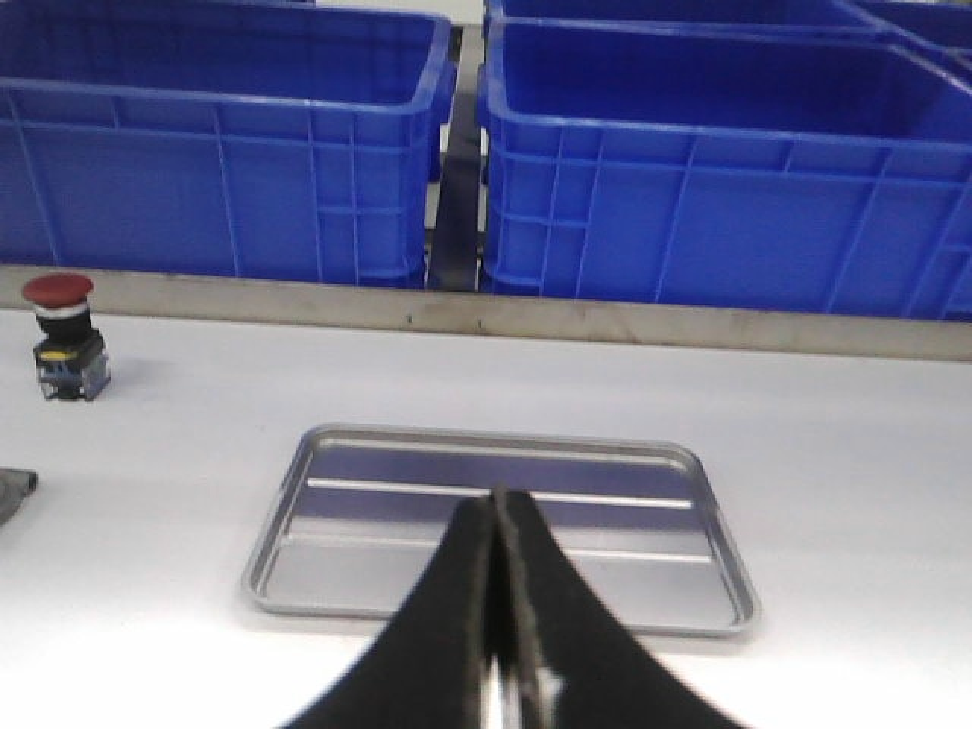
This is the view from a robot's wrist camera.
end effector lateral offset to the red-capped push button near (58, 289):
26.1 centimeters to the left
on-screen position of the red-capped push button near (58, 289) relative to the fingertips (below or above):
above
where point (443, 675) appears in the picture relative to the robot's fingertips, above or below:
below
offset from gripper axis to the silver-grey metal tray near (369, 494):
6.6 centimeters to the left, then 14.9 centimeters down
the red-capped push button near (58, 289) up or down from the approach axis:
down
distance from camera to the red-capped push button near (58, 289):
45.5 centimeters
